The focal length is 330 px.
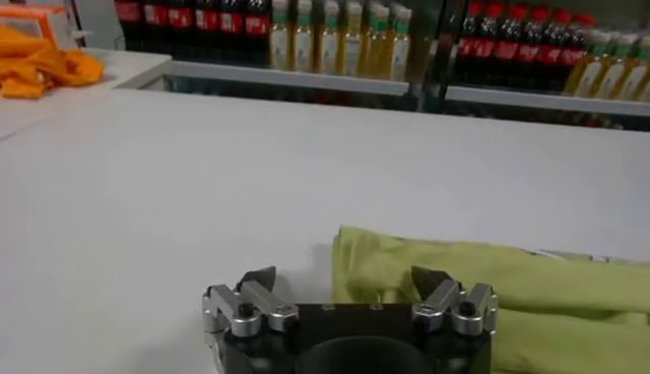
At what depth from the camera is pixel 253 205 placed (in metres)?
0.31

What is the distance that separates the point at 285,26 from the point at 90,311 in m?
0.93

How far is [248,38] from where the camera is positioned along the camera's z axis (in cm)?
95.8

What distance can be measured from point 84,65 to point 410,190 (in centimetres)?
58.0

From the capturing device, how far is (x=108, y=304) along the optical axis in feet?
0.67

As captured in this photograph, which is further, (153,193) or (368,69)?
(368,69)

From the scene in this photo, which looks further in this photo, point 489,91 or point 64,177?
point 489,91

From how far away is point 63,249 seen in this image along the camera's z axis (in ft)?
0.79

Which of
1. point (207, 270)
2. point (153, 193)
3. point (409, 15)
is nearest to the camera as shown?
point (207, 270)

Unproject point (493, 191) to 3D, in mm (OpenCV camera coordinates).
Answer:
(186, 1, 374)

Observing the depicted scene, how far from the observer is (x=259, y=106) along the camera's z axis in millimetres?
524

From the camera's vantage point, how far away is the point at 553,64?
1.04 metres

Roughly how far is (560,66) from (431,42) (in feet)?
1.58

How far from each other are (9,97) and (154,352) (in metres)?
0.51

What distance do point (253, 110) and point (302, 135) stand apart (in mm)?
108

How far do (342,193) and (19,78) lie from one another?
0.51m

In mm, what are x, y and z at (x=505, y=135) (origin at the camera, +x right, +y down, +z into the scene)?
(279, -86, 523)

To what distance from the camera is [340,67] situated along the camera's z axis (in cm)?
102.0

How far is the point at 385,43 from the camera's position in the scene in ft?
3.27

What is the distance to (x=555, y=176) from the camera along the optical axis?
0.42m

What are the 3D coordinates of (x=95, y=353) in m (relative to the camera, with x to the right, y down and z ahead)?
(-0.126, 0.088, 0.178)

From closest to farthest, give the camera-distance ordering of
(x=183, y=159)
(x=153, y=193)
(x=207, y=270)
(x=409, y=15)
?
(x=207, y=270), (x=153, y=193), (x=183, y=159), (x=409, y=15)

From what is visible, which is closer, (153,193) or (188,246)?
(188,246)
